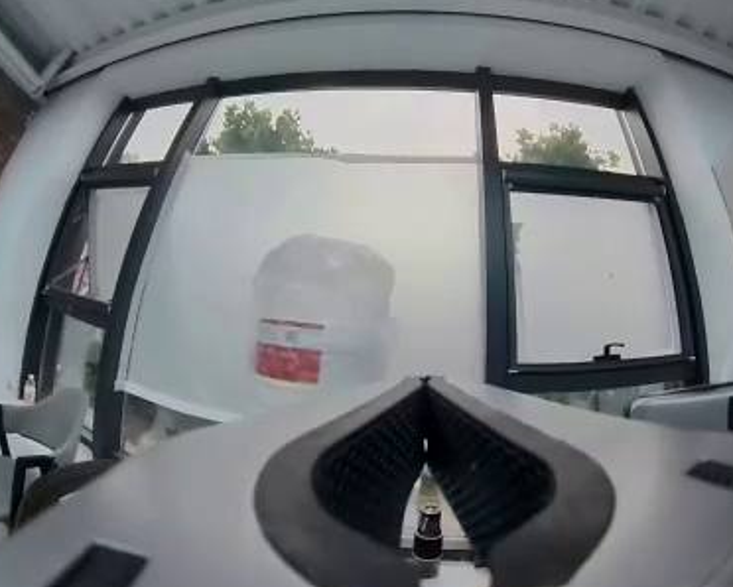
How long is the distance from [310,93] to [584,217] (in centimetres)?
157.9

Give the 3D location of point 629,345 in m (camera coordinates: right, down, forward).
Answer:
(0.995, 0.250, 0.896)

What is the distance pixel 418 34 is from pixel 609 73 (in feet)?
3.583

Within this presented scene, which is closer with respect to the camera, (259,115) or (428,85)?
(428,85)

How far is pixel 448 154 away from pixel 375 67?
0.700 metres

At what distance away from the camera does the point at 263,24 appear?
1.206 meters

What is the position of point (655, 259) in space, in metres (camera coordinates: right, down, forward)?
(1.230, -0.094, 0.920)

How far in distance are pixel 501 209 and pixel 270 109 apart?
1.389 m

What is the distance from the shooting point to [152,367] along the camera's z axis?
129.2 centimetres

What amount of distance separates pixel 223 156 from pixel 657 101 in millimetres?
2350

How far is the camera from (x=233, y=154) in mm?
1450

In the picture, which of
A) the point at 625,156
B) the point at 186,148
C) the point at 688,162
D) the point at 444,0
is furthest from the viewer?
the point at 186,148

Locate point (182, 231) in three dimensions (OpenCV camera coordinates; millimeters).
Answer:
(-944, -281, 1406)

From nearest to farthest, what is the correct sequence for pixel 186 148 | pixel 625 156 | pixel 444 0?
pixel 444 0, pixel 625 156, pixel 186 148

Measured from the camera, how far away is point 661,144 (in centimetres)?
89.8

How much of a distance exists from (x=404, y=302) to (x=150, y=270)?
1282 millimetres

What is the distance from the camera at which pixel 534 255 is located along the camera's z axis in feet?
3.371

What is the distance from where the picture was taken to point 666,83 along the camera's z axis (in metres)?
0.763

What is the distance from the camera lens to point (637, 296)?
3.008 feet

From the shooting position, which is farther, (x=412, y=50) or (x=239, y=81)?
(x=239, y=81)

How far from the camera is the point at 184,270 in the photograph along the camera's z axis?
1.354 m

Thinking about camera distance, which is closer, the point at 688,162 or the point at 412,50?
the point at 688,162

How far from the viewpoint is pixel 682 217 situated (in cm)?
83.9
